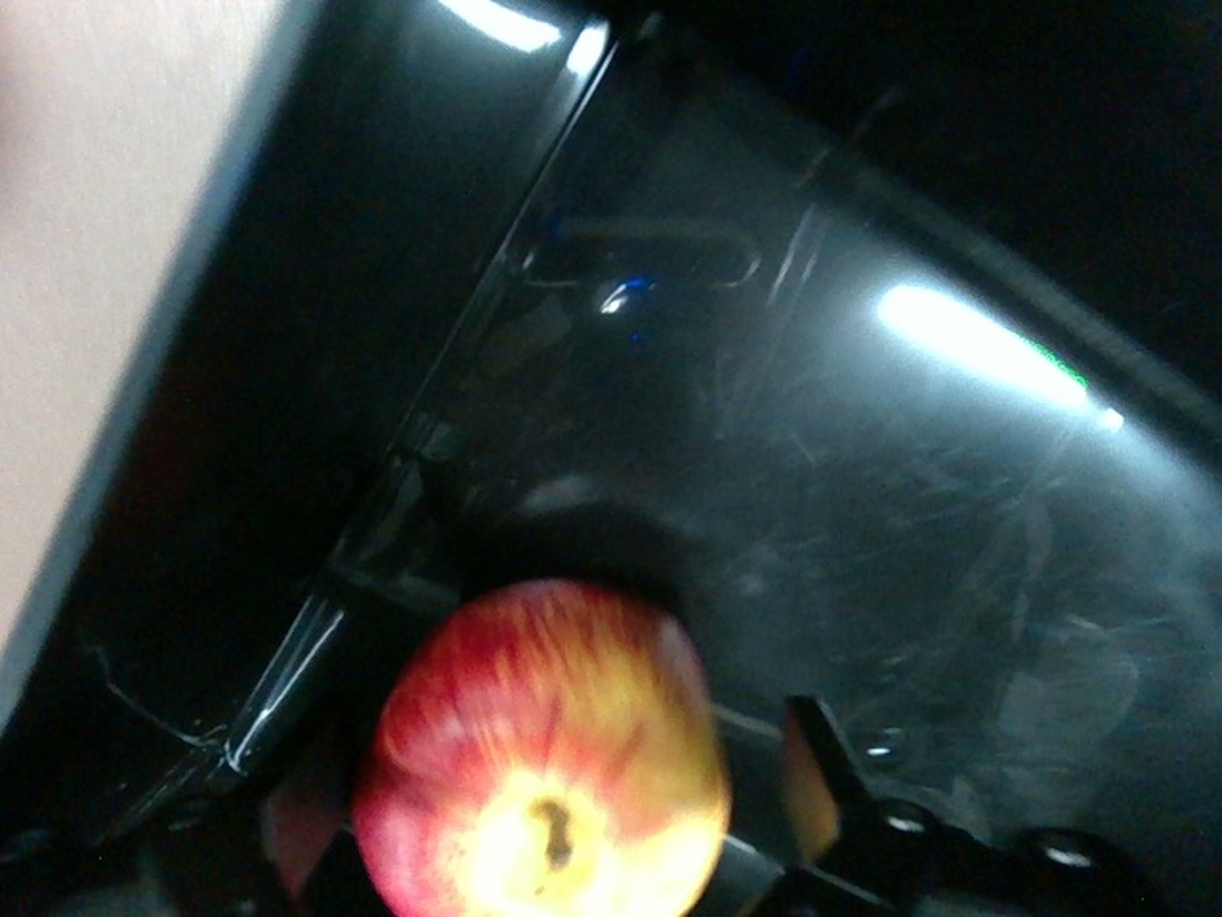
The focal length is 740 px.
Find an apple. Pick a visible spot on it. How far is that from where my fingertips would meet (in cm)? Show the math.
Where the fingertips would meet: at (570, 746), depth ≈ 16.4 cm
Apple: at (541, 778), depth ≈ 12.4 cm
Forward = object depth − fingertip depth = 12.4 − 16.4 = -4.0 cm
Right of the fingertips ≈ -0.2 cm
Down from the fingertips ≈ -1.0 cm
Distance = √(forward² + right² + down²) = √((-4.0)² + (-0.2)² + (-1.0)²) = 4.1 cm
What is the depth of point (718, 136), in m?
0.155
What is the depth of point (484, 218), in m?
0.159
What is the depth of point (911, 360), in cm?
16.5
